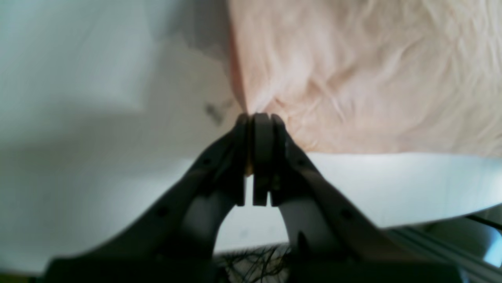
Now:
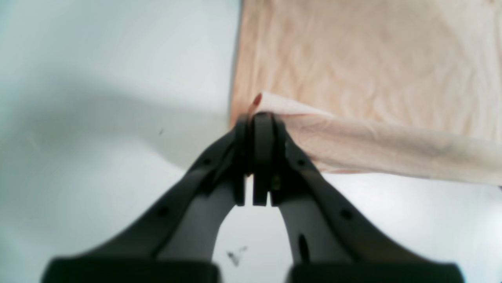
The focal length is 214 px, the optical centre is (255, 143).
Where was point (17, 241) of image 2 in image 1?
out of view
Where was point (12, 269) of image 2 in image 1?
out of view
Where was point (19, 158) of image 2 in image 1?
out of view
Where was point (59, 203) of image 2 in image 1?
out of view
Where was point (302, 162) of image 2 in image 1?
on the gripper
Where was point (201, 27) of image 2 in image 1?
out of view
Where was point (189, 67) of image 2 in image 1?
out of view
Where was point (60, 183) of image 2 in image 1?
out of view
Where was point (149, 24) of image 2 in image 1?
out of view
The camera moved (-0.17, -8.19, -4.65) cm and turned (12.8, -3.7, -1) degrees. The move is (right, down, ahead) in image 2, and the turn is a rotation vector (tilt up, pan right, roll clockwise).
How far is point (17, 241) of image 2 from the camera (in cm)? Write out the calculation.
Match in image 1: out of view, so can't triangulate
Depth: about 15.1 cm
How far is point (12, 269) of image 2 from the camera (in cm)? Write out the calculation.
Match in image 1: out of view, so can't triangulate
Depth: about 14.9 cm
